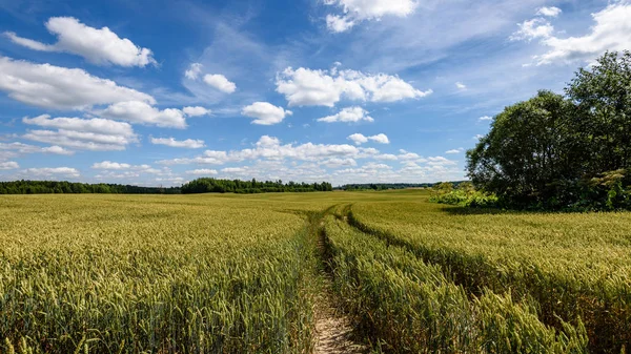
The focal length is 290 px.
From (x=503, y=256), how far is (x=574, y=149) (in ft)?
106

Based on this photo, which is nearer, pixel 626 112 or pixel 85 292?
pixel 85 292

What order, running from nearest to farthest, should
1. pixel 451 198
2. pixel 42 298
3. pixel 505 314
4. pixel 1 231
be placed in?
pixel 505 314
pixel 42 298
pixel 1 231
pixel 451 198

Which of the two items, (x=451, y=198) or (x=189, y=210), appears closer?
(x=189, y=210)

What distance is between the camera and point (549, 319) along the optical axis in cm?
512

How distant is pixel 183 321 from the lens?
161 inches

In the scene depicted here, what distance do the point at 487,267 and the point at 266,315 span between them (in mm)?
5489

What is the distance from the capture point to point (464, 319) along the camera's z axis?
3.58m

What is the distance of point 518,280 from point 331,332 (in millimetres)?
3892

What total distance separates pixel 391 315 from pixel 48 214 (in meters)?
32.0

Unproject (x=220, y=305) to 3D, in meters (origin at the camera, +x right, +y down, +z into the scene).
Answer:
(-1.28, 1.73, 3.89)

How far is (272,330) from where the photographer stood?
12.6ft

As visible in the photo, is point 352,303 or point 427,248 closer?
point 352,303

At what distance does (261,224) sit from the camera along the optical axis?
1883 centimetres

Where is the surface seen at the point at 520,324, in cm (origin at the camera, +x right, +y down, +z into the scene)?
(233, 168, 329)

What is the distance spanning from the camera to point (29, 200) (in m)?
41.2

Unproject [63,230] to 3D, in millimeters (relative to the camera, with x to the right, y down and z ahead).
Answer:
(-13201, 2811, 15125)

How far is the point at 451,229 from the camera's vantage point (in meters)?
15.5

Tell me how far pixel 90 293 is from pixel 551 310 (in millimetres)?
7511

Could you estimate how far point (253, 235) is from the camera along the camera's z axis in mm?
12508

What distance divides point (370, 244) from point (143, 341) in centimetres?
780

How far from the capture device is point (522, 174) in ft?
101

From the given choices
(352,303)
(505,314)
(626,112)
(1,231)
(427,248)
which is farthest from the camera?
(626,112)
